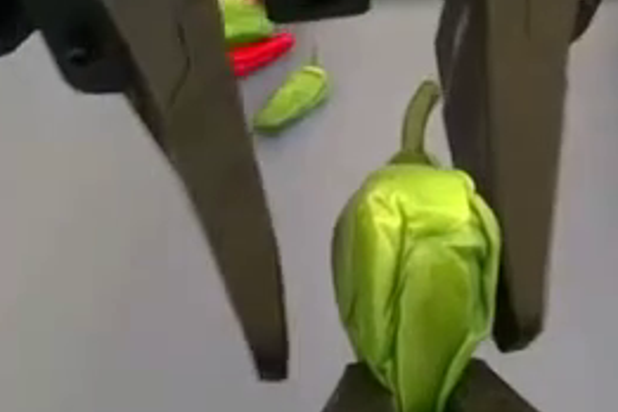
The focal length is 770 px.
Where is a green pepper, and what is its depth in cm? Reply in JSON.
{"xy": [417, 292], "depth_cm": 9.5}
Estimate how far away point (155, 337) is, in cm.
27.3
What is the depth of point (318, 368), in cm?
26.7
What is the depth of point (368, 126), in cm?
35.9
